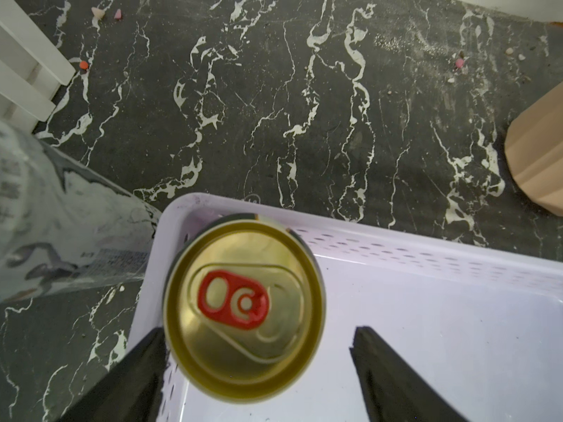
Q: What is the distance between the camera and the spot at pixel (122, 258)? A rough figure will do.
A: 117 mm, roughly.
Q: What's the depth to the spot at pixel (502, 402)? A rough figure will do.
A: The camera is 205 mm from the spot at pixel (502, 402).
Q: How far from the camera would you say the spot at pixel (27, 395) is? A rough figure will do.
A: Estimated at 157 mm.
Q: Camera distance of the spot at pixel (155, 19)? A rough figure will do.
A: About 229 mm from the camera.
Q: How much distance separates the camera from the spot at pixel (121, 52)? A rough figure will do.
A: The spot at pixel (121, 52) sits about 217 mm away.
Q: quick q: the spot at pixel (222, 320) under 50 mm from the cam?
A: No
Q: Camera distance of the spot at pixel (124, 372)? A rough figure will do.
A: Its depth is about 66 mm.
